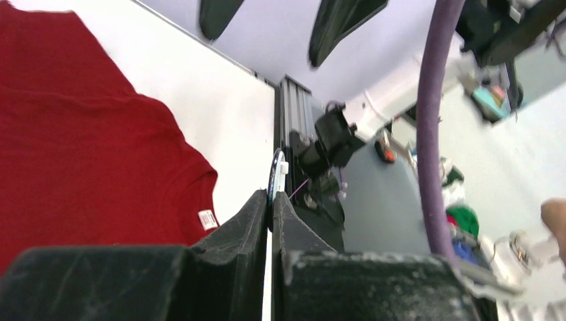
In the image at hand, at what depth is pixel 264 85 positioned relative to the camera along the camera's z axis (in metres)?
0.686

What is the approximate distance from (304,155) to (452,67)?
27.9cm

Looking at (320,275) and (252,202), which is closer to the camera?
(320,275)

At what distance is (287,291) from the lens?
0.031 metres

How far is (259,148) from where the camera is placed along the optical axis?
0.543 metres

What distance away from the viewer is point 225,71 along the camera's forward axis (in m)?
0.618

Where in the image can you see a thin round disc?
(275, 174)

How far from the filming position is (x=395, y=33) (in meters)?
0.692

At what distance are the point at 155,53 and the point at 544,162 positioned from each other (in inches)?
94.87

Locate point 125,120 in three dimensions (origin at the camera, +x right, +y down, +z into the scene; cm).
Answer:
(-21.2, -5.9, 39.2)

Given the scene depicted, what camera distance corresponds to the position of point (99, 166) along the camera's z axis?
1.107 ft

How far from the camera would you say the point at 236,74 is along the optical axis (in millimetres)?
641

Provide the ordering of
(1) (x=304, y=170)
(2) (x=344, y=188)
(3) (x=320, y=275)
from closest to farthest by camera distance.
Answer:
(3) (x=320, y=275) < (1) (x=304, y=170) < (2) (x=344, y=188)

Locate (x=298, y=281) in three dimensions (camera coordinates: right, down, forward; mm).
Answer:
(2, 13, 31)

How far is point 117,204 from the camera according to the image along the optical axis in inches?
12.81

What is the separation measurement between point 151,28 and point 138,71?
138mm

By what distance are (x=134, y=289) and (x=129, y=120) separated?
1.371 feet

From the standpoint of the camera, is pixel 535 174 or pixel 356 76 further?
pixel 535 174
